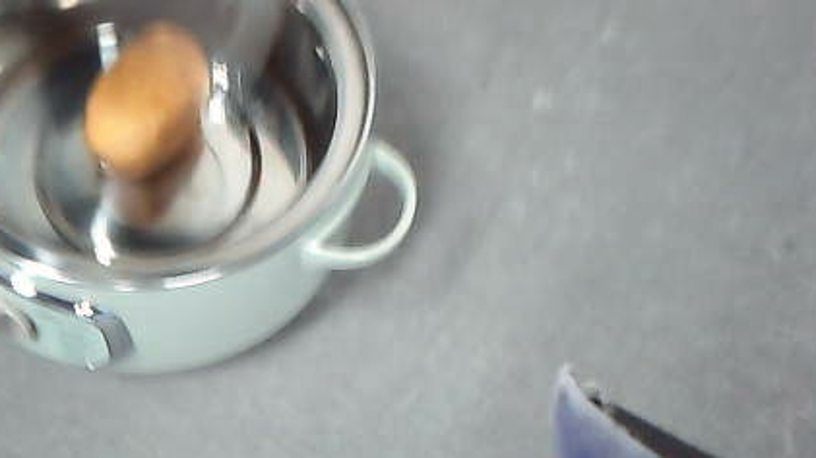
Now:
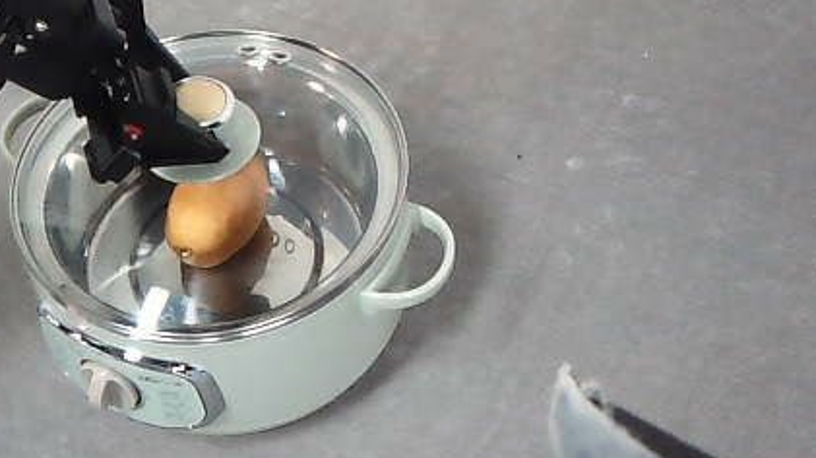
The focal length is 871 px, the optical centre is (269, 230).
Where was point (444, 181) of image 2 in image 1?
[400, 99]
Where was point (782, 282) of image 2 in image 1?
[732, 262]
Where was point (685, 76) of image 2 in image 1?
[670, 17]
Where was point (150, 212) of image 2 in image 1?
[61, 98]
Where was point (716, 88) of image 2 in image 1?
[700, 35]
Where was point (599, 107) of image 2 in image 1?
[577, 39]
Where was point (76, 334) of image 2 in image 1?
out of view
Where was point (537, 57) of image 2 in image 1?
out of view
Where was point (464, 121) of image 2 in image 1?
[431, 33]
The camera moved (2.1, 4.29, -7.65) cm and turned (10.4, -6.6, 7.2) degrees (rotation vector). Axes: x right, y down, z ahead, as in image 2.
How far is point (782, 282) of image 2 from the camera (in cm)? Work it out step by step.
In image 1: (732, 262)
Lens distortion: small
With the camera's turn undone = (732, 262) rotated by (-10.4, 6.6, -7.2) degrees = (891, 360)
Parallax in x = 891 − 782 = 109 px
Pixels from centre = 891 − 269 = 622 px
Depth = (focal length × move right − pixels from centre × move ahead) ÷ parallax = (871 × 2.1 − 622 × (-7.65)) ÷ 109 = (1829.1 − (-4758.3)) ÷ 109 = 6587.4 ÷ 109 = 60.4 cm
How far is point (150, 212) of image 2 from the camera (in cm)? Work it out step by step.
In image 1: (61, 98)
Lens distortion: small
With the camera's turn undone = (61, 98) rotated by (-10.4, 6.6, -7.2) degrees = (161, 278)
Parallax in y = 278 − 212 = 66 px
Pixels from centre = 278 − 230 = 48 px
Depth = (focal length × move down − pixels from centre × move ahead) ÷ parallax = (871 × 4.29 − 48 × (-7.65)) ÷ 66 = (3736.59 − (-367.2)) ÷ 66 = 4103.79 ÷ 66 = 62.2 cm
